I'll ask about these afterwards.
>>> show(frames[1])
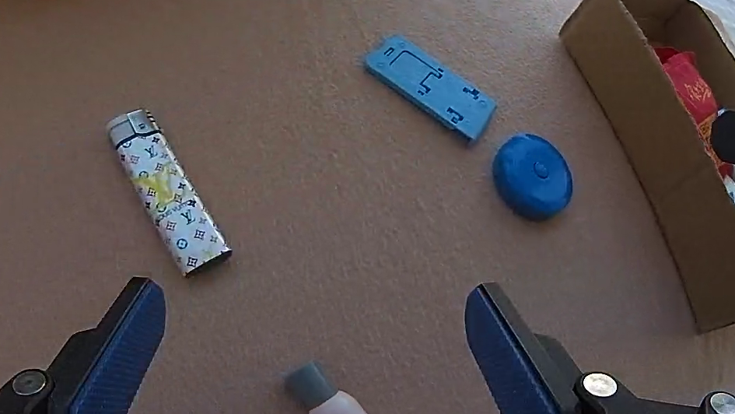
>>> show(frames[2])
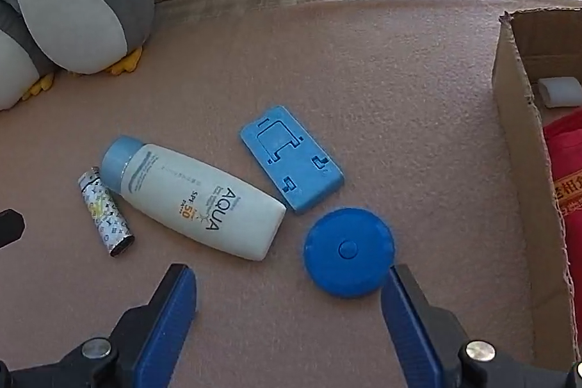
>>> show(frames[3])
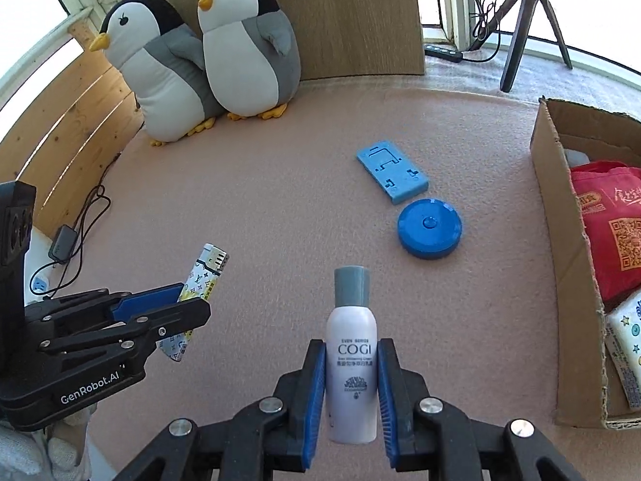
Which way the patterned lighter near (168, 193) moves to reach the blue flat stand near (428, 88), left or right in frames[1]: right.
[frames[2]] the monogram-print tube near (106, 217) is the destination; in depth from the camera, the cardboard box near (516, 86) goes farther
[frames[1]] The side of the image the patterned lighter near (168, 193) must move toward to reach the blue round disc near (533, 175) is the right.
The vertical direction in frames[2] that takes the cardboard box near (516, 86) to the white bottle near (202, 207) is down.
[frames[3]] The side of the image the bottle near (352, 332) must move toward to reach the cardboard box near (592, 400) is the right.
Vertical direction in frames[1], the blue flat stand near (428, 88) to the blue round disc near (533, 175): down.
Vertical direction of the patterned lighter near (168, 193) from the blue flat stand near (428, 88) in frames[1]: down
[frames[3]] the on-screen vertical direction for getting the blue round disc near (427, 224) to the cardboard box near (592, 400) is down
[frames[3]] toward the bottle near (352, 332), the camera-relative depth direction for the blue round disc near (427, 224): closer
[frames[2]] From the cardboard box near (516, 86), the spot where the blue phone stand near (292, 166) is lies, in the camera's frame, 11.5cm left, 4.1cm down and 7.0cm forward.
